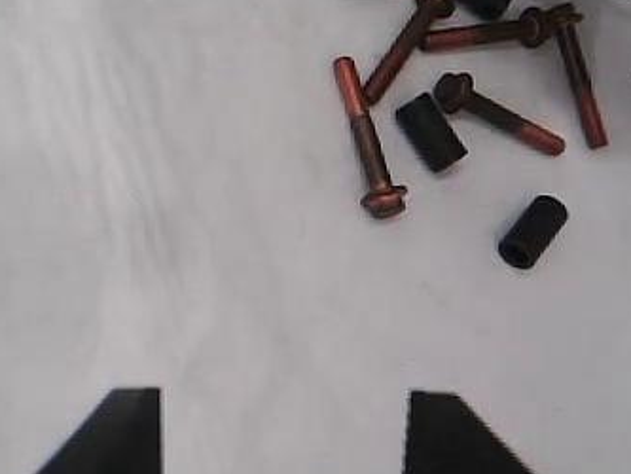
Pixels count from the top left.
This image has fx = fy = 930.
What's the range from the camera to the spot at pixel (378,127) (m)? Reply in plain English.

Looking through the camera, the spot at pixel (378,127) is about 0.412 meters away.

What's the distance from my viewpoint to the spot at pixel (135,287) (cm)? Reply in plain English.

The camera is separated from the spot at pixel (135,287) by 34.4 centimeters.

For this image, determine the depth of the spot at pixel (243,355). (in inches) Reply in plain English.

The spot at pixel (243,355) appears at a camera distance of 14.1 inches.

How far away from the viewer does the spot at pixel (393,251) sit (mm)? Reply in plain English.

The z-distance from the camera to the spot at pixel (393,251) is 399 millimeters.

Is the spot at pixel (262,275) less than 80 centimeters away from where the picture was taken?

yes

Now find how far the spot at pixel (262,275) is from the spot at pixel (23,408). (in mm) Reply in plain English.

The distance separating the spot at pixel (23,408) and the spot at pixel (262,275) is roughly 103 millimeters.

